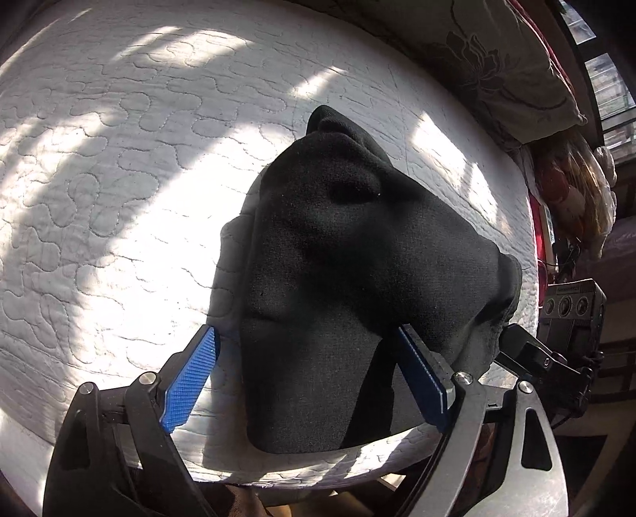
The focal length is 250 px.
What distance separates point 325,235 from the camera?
0.095m

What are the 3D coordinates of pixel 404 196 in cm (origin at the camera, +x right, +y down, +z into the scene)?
(4.3, -2.8, 9.9)

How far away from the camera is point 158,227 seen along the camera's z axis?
9.8 cm

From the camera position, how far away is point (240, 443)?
10.6 cm

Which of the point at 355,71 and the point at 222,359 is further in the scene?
the point at 355,71

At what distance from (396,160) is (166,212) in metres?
0.164

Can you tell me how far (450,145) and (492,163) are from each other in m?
0.182

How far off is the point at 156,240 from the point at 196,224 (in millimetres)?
21

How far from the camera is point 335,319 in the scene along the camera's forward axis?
0.322 feet

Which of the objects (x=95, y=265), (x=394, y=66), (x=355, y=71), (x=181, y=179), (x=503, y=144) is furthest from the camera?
(x=503, y=144)

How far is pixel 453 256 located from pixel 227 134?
0.137m

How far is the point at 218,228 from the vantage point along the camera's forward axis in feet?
0.369

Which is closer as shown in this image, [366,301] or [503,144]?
[366,301]

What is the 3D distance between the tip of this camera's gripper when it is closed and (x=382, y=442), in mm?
132

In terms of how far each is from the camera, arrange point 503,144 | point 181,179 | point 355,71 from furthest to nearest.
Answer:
1. point 503,144
2. point 355,71
3. point 181,179

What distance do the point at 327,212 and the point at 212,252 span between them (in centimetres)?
5.7

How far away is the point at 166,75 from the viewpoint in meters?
0.107

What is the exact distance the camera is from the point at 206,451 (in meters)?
0.099

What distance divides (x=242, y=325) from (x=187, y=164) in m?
0.085

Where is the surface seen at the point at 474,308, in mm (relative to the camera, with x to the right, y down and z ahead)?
(94, 27, 111)

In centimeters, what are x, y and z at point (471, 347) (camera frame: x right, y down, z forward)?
(11.1, 5.9, 13.0)

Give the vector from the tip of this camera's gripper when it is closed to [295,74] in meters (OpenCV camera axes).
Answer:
(-0.008, -0.178, 0.020)

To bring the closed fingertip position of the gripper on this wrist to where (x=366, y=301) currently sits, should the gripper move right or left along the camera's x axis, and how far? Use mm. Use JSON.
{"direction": "right", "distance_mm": 26}

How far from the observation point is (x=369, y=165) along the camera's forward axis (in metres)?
0.093

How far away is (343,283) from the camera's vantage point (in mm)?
99

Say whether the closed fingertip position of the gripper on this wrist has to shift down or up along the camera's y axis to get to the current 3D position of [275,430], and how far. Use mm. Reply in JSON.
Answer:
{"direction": "down", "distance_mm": 36}

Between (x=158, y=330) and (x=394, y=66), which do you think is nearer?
(x=158, y=330)
